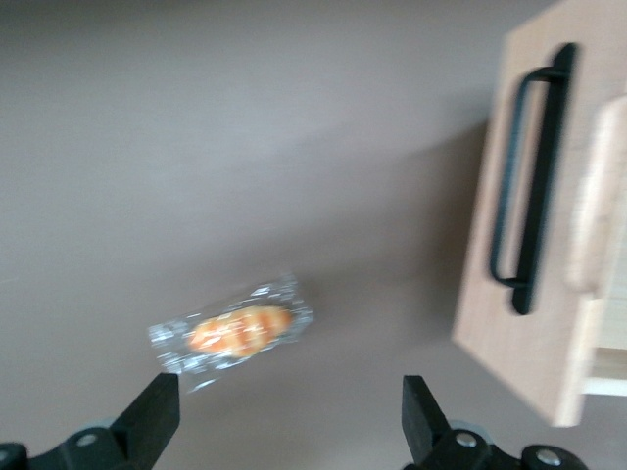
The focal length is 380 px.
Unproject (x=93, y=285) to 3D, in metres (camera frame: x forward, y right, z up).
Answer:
(0.487, -0.287, -0.058)

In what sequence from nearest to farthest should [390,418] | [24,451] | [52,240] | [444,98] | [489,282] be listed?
[24,451], [489,282], [52,240], [444,98], [390,418]

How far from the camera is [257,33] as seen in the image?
47.5 cm

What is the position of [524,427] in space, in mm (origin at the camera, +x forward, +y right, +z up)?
(600, 331, -298)

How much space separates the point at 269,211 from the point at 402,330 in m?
0.256

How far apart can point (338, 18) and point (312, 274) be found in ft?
1.106

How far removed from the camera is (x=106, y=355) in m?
0.499

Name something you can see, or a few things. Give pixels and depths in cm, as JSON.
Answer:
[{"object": "handle", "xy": [534, 175], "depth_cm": 31.4}, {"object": "wrapped pastry", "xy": [235, 330], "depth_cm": 48.6}]

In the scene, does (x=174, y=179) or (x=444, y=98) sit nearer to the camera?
(x=174, y=179)

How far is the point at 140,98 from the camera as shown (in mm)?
469

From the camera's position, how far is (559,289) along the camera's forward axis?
28.5 centimetres

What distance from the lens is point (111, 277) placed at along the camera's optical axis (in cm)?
48.9

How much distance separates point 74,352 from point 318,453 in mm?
366

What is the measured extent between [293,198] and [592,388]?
0.373 m

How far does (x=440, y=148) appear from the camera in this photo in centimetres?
52.8

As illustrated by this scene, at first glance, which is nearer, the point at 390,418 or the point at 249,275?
the point at 249,275

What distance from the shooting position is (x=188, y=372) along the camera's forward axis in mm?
511

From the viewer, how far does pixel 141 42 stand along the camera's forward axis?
18.11 inches
